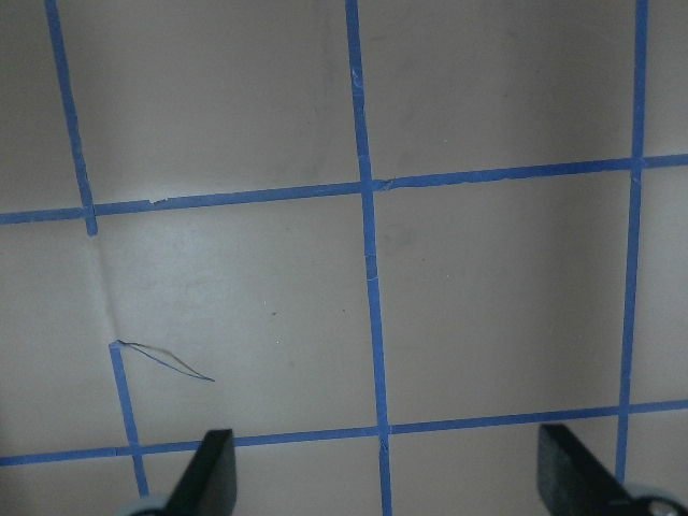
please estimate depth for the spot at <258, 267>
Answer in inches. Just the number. 18.0
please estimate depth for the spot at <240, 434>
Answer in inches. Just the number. 19.5
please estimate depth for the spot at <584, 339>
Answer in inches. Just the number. 18.8
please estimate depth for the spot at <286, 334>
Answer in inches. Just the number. 18.6
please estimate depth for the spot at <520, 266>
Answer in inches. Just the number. 18.1
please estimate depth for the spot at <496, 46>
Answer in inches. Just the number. 16.4
